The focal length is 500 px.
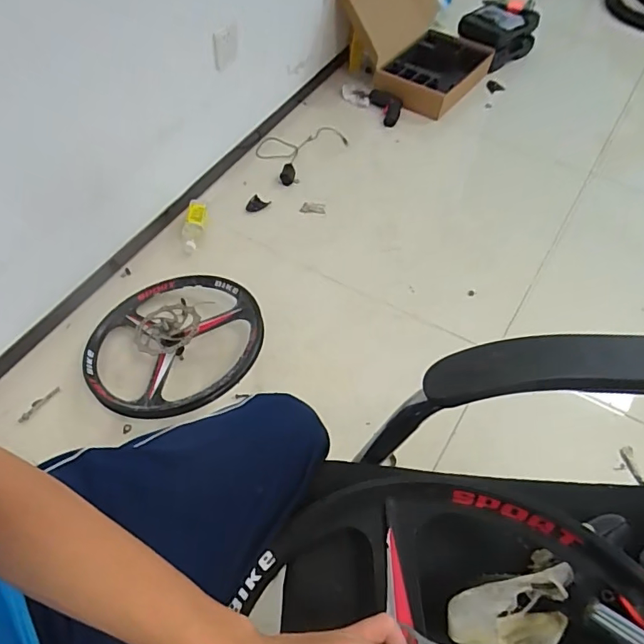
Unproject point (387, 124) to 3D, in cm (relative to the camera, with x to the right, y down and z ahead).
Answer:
(19.8, -63.8, 179.1)

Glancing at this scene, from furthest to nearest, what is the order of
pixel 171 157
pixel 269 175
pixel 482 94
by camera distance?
pixel 482 94
pixel 269 175
pixel 171 157

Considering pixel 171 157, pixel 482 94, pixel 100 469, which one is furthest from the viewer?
pixel 482 94

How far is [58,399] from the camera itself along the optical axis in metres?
1.032

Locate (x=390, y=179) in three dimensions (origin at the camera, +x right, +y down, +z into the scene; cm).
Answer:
(20.0, -43.7, 168.7)

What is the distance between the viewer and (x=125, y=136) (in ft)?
3.981

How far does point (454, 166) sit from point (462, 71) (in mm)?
456

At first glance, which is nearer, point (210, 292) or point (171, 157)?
point (210, 292)

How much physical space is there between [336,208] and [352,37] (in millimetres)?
692

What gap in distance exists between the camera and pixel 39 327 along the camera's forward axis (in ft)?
3.714

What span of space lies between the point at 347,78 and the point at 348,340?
126.5 cm

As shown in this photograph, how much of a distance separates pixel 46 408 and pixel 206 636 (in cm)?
89.9

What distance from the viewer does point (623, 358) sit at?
0.406 meters

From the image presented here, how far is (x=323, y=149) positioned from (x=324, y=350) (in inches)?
32.96

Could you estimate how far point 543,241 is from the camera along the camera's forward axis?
57.25 inches

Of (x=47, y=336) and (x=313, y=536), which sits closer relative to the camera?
(x=313, y=536)

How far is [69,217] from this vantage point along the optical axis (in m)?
1.145

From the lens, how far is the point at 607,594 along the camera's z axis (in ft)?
1.589

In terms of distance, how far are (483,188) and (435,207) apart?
14.9cm

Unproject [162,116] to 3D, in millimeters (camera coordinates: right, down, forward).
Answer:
(-394, -494, 1238)

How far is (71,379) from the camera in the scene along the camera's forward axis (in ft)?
3.470

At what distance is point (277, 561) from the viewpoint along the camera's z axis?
479 mm

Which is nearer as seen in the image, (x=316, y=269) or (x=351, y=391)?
(x=351, y=391)
